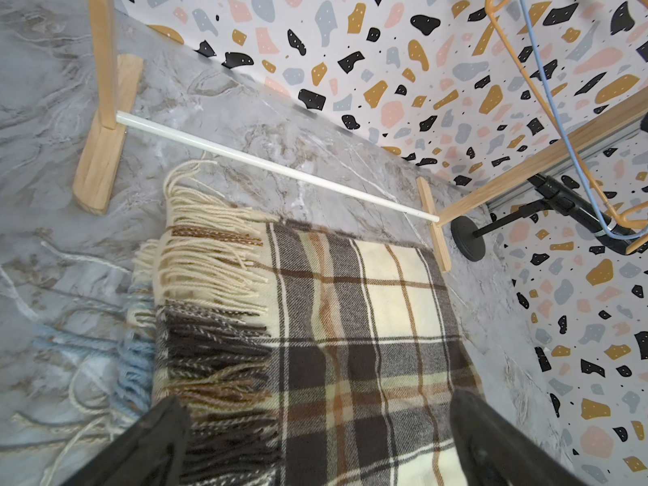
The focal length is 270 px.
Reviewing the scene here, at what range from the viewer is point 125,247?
277 mm

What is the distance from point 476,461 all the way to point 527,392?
0.665 metres

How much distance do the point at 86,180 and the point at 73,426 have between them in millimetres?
208

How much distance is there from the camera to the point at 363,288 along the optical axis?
0.388 metres

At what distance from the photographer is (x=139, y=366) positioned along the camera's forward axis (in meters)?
0.227

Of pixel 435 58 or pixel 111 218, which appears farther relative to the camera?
pixel 435 58

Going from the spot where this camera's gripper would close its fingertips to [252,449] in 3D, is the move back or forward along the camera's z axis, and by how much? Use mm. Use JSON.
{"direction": "forward", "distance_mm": 140}

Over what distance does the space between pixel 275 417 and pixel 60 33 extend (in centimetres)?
47.8

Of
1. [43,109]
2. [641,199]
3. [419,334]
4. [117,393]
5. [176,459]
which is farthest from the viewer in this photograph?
[641,199]

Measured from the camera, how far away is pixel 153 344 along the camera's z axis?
23.4 cm

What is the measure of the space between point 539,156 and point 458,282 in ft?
0.848

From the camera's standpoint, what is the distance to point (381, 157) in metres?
0.609

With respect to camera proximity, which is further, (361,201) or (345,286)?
(361,201)

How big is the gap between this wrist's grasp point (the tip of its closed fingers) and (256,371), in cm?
18.8

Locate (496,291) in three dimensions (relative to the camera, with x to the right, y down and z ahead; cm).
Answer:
(41.6, 11.2, 66.1)

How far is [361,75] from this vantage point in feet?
1.690

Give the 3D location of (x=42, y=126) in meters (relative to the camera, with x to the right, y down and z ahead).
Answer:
(-0.288, -0.112, 0.279)

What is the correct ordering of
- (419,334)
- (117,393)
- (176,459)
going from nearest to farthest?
(176,459), (117,393), (419,334)

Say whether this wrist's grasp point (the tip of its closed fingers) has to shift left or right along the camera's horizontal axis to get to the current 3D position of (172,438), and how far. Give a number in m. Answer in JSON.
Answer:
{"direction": "left", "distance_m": 0.046}

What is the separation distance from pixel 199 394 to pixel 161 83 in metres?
0.378

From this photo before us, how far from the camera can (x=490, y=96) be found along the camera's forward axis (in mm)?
578

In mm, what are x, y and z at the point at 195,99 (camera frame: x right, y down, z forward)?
(-186, -193, 396)

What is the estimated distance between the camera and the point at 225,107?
0.420 meters

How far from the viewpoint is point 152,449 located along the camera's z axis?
7.4 cm

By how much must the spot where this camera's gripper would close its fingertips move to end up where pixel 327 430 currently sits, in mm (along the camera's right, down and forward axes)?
(5, 129, 184)

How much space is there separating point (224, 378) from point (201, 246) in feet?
0.397

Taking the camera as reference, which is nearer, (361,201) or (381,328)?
(381,328)
